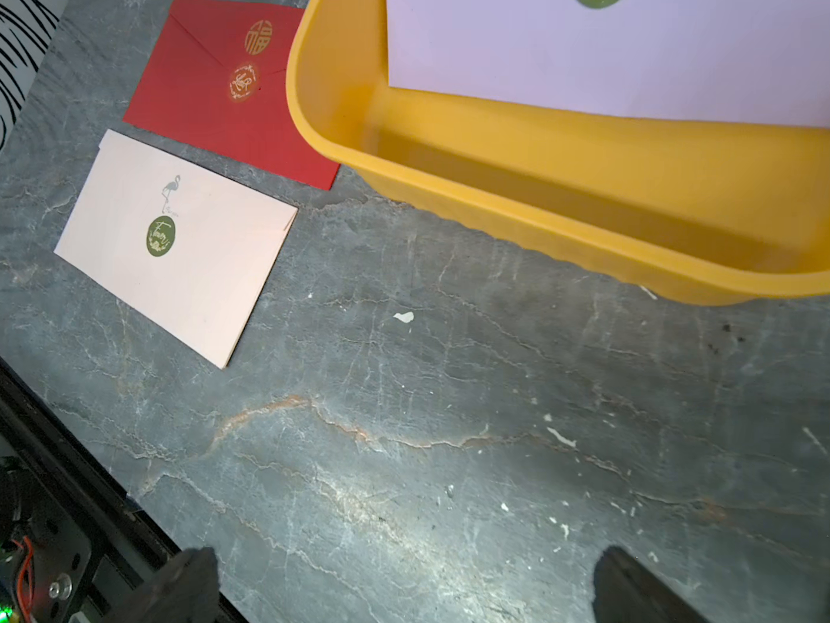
**Question:** Quick one: is the lilac envelope seen at (789, 58) right or left of the gripper in the frame?
A: right
B: left
**Answer:** A: right

**Question:** Toward which side edge of the image should the orange storage box seen at (715, 213) be moved to line up with the gripper?
A: right
B: left
**Answer:** B: left

**Question:** In this photo, which way must the orange storage box seen at (715, 213) travel vertically to reach the lilac envelope seen at (789, 58): up or down?
A: down
B: up
**Answer:** B: up

